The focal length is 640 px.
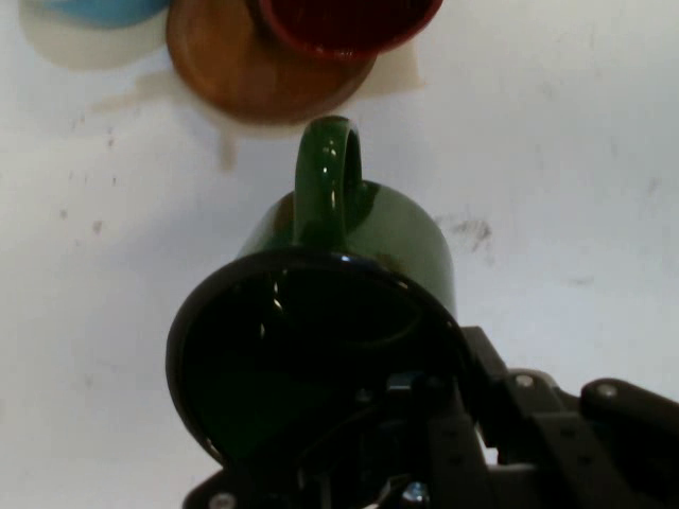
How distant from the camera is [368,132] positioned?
0.41m

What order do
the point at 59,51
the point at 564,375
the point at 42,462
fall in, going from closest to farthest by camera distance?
the point at 564,375 → the point at 42,462 → the point at 59,51

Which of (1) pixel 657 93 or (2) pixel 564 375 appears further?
(1) pixel 657 93

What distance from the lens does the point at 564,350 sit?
34.9 cm

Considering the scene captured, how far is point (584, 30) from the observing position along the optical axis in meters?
0.40

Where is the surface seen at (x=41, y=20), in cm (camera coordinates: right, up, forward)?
(-22.0, 17.3, 47.8)

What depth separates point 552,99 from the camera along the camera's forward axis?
394 mm

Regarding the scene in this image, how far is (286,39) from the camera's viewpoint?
36.2 centimetres

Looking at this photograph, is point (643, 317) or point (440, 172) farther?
point (440, 172)

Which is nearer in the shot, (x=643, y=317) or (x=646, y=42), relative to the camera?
(x=643, y=317)

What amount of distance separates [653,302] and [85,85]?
39.2cm

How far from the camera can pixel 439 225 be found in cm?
38.3

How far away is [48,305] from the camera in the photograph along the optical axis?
0.41m

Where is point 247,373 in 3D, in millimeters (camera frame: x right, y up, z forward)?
(-30, -39, 208)

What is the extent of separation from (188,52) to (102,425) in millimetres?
244

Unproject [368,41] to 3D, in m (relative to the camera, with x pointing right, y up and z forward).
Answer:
(0.017, 0.124, 0.377)

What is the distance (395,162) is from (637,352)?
0.17 m

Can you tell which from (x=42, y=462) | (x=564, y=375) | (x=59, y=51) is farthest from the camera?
(x=59, y=51)

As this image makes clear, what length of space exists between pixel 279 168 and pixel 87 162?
0.13 metres

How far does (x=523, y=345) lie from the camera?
1.160ft

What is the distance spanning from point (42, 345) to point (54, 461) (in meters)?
0.07

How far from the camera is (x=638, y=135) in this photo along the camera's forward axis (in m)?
0.38

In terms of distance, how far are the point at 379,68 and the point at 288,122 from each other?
6.9 cm
